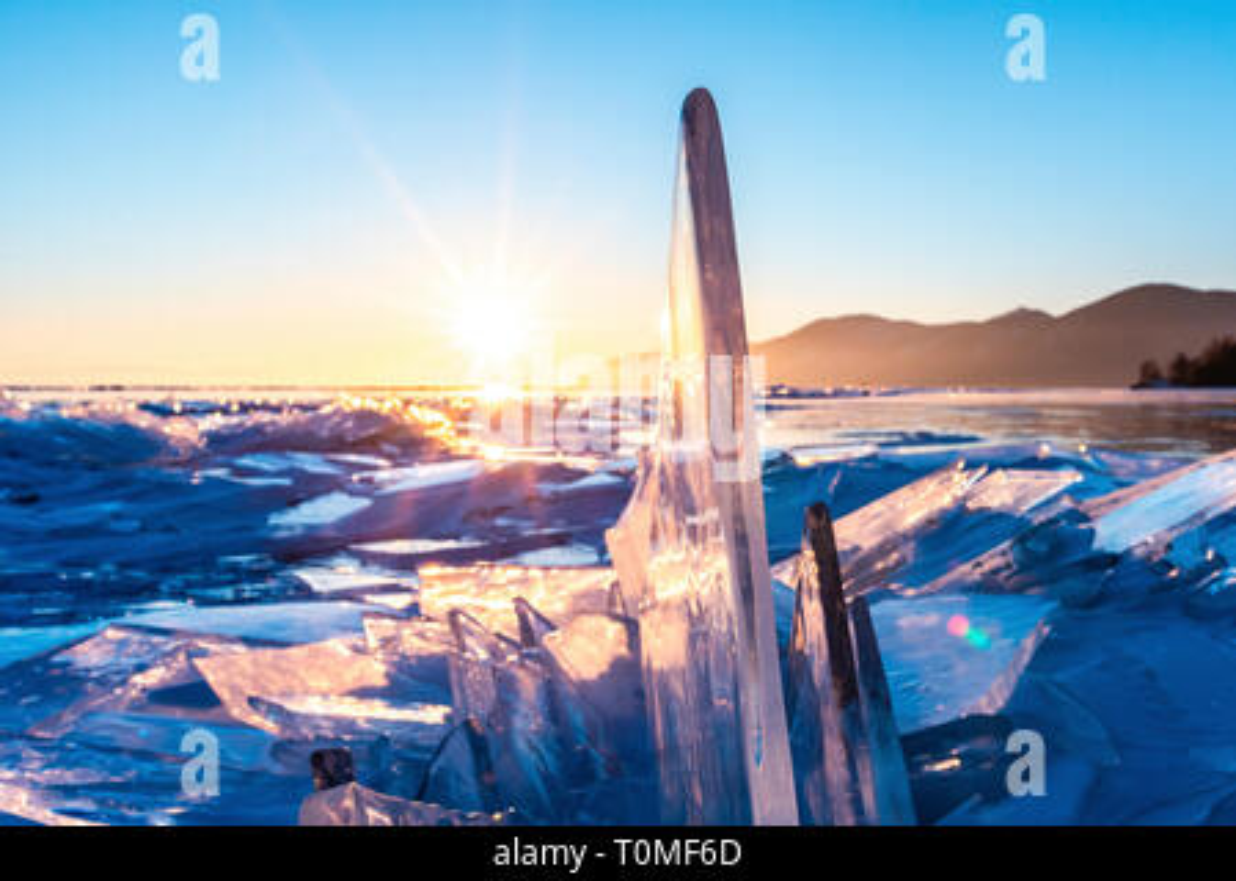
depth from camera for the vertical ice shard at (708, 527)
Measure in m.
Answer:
approx. 1.41 metres
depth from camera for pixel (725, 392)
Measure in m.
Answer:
approx. 1.30 metres
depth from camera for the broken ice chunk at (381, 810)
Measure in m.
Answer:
approx. 1.40 metres
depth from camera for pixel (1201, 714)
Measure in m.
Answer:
approx. 1.83 metres
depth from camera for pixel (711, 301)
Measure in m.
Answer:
approx. 1.32 metres
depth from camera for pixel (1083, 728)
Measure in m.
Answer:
approx. 1.75 metres
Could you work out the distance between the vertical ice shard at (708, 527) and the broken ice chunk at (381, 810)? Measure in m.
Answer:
approx. 0.53 metres
